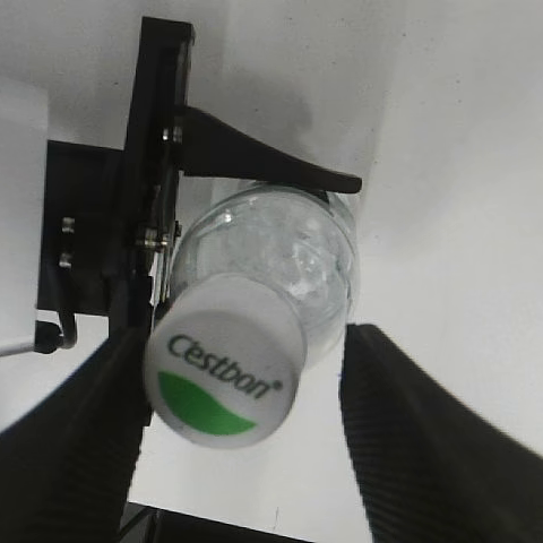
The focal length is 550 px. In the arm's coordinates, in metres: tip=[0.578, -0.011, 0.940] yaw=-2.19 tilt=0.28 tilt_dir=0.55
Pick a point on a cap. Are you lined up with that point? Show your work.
Cap: pixel (225, 379)
Going straight down, the gripper lands at: (244, 366)
Error right in the image: about -0.001 m
Error up in the image: about 0.004 m
Image right, in the arm's axes = (cos(yaw), sin(yaw)) = (cos(-2.19), sin(-2.19)) = (-0.580, -0.814)
Image up, in the arm's axes = (-sin(yaw), cos(yaw)) = (0.814, -0.580)
Move = error right * image right + error up * image up = -0.001 * (-0.580, -0.814) + 0.004 * (0.814, -0.580) = (0.004, -0.002) m
Target = tip + move = (0.578, -0.011) + (0.004, -0.002) = (0.582, -0.013) m
Distance to move = sqrt(0.004^2 + (-0.002)^2) = 0.004 m
Lined up (within 0.02 m)? 0.004 < 0.02, so yes
